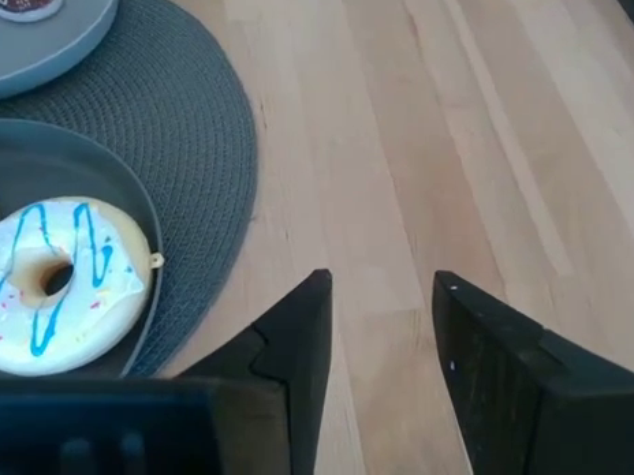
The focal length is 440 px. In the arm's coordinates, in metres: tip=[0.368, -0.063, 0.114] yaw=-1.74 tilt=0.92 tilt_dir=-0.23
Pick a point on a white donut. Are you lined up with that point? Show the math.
White donut: pixel (36, 333)
Where the gripper would land if lowered straight down: (345, 401)
Offset right in the picture ~ -0.129 m
Offset up in the picture ~ 0.015 m
Picture right, in the arm's axes = (cos(yaw), sin(yaw)) = (cos(-1.74), sin(-1.74)) = (-0.168, -0.986)
Picture up, in the arm's axes = (-sin(yaw), cos(yaw)) = (0.986, -0.168)
Move = offset right * picture right + offset up * picture up = -0.129 * (-0.168, -0.986) + 0.015 * (0.986, -0.168) = (0.036, 0.125) m
Goal = tip + move = (0.368, -0.063) + (0.036, 0.125) = (0.404, 0.062) m
Distance to move = sqrt(0.036**2 + 0.125**2) = 0.130 m
Lined up (within 0.02 m)? 0.130 >= 0.02, so no
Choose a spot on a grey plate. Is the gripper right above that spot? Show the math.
Grey plate: pixel (36, 161)
Where the gripper would land if lowered straight down: (345, 401)
Offset right in the picture ~ -0.178 m
Offset up in the picture ~ 0.122 m
Picture right, in the arm's axes = (cos(yaw), sin(yaw)) = (cos(-1.74), sin(-1.74)) = (-0.168, -0.986)
Picture up, in the arm's axes = (-sin(yaw), cos(yaw)) = (0.986, -0.168)
Move = offset right * picture right + offset up * picture up = -0.178 * (-0.168, -0.986) + 0.122 * (0.986, -0.168) = (0.150, 0.155) m
Goal = tip + move = (0.368, -0.063) + (0.150, 0.155) = (0.518, 0.092) m
Distance to move = sqrt(0.150**2 + 0.155**2) = 0.216 m
Lined up (within 0.02 m)? 0.216 >= 0.02, so no
